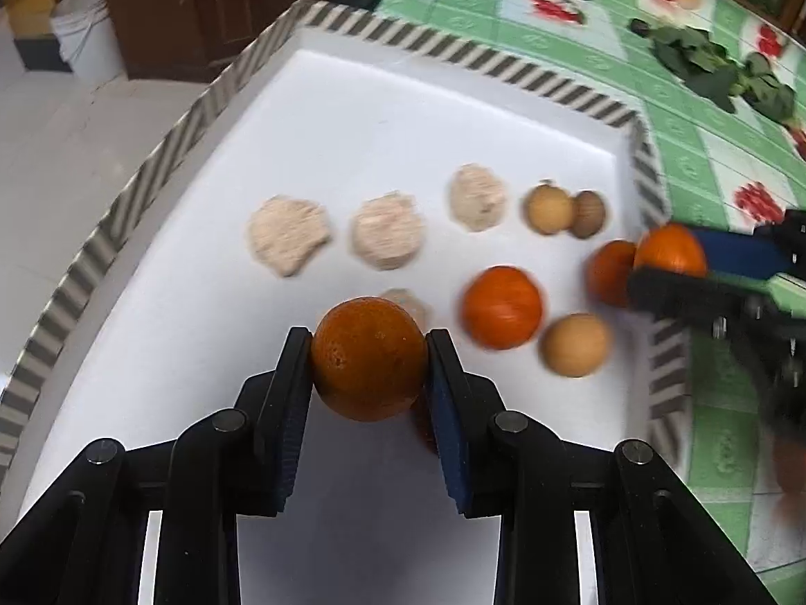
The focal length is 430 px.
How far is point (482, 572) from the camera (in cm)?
11.4
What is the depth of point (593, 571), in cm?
11.0
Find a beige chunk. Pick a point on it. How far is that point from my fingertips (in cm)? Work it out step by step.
Where the fingertips would meet: pixel (366, 352), depth ≈ 13.1 cm
Beige chunk: pixel (289, 230), depth ≈ 16.4 cm
Forward = object depth − fingertip depth = 16.4 − 13.1 = 3.3 cm
Right of the fingertips ≈ -3.0 cm
Down from the fingertips ≈ -3.9 cm
Total distance = √(forward² + right² + down²) = √(3.3² + (-3.0)² + (-3.9)²) = 5.9 cm
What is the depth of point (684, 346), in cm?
13.1
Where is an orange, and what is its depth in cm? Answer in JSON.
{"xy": [365, 346], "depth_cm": 10.4}
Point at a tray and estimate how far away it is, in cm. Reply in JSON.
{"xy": [370, 583], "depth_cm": 11.0}
